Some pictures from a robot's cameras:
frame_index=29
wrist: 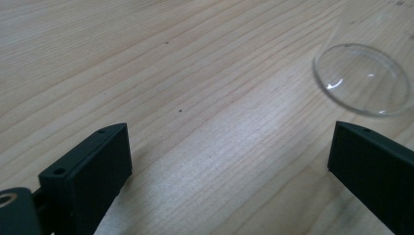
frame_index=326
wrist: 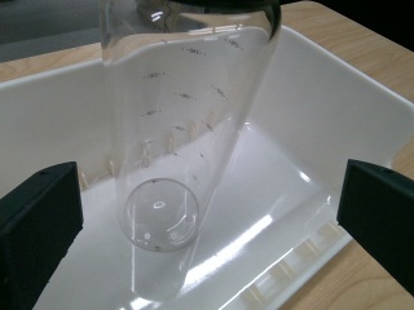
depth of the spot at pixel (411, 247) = 0.075 m
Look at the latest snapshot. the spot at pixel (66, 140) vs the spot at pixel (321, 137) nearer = The spot at pixel (66, 140)
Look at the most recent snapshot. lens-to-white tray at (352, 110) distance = 0.196 m
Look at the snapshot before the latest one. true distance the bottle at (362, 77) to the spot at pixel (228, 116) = 0.089 m
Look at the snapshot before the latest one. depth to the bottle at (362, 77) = 0.130 m
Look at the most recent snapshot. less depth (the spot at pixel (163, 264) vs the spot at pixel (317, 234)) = The spot at pixel (163, 264)
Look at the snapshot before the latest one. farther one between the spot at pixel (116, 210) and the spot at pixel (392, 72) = The spot at pixel (392, 72)
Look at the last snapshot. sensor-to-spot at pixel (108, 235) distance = 0.178 m
